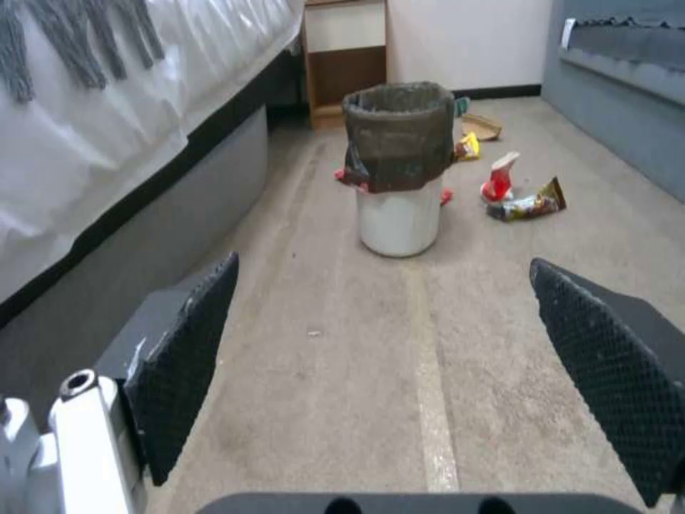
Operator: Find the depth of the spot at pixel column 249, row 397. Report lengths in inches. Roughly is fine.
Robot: Somewhere near 22 in.
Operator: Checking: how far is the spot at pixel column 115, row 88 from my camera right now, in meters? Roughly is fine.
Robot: Estimated at 0.53 m.
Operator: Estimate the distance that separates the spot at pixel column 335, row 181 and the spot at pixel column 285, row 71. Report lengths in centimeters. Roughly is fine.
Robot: Best guess: 63 cm.
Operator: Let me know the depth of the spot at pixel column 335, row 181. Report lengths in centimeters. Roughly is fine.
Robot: Looks like 124 cm.
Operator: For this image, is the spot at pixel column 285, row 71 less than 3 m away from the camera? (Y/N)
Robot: Y
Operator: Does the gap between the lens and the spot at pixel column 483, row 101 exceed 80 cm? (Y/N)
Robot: Y
